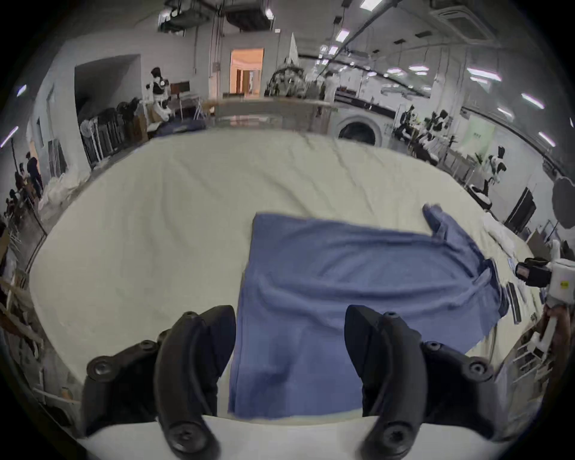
Does the spot at (356,146) appear deeper in the image than the spot at (156,127)? True or false? Answer: false
Check the photo: how much farther is the spot at (284,140) than the spot at (309,244)? Answer in a sentence. Answer: I'd say 38.6 cm.
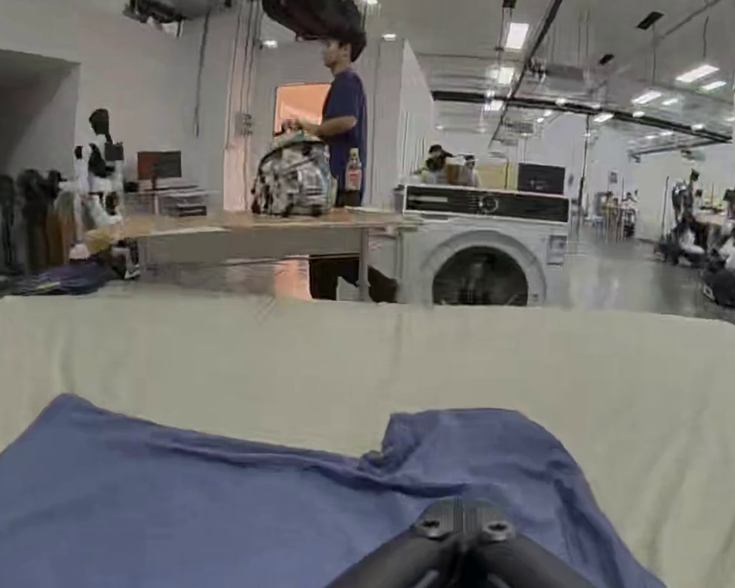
Does the spot at (167,289) appear deeper in the image than the spot at (123,158)? True or false? Answer: false
Check the photo: how much farther is the spot at (659,163) than the spot at (281,195)? Answer in a sentence. Answer: I'd say 468.4 cm.
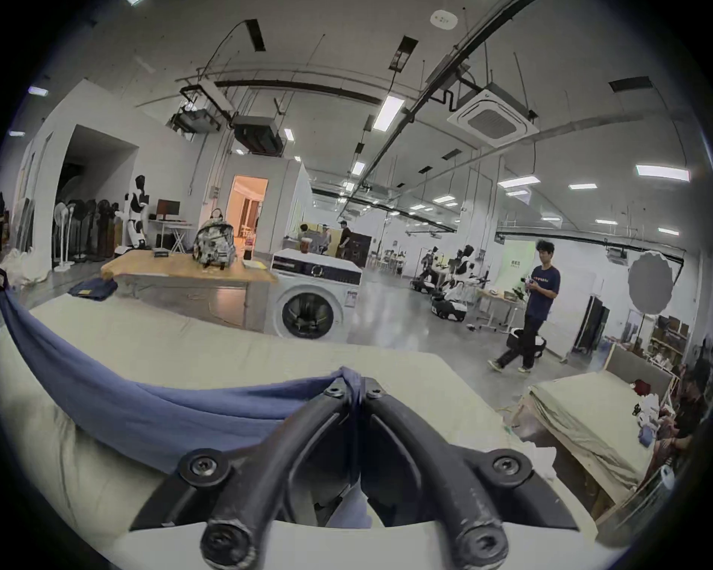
Does the spot at (234,287) appear deeper in the image than the spot at (462,236)? True or false? Answer: false
Check the photo: how much farther is the spot at (415,178) than the spot at (228,259)? Answer in a sentence. Answer: I'd say 713.2 cm.
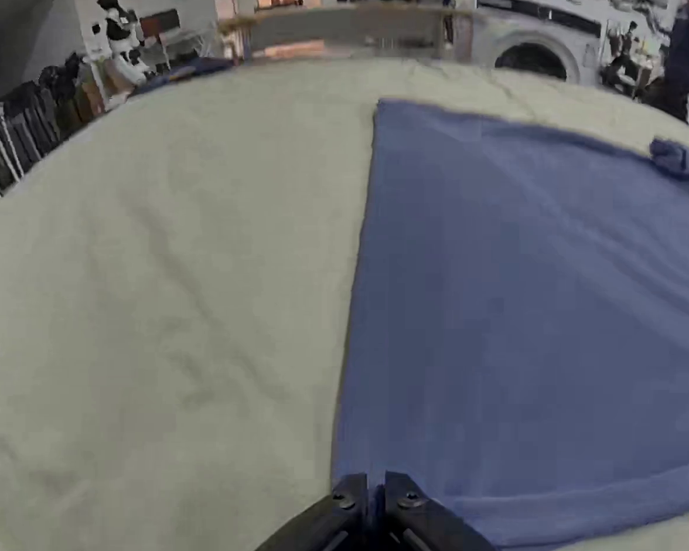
Does the spot at (470,322) appear deeper in the image than the spot at (309,239)? True or false? Answer: false
Check the photo: how much farther is the spot at (285,88) than the spot at (201,299)? Answer in a sentence. Answer: I'd say 33.4 cm.
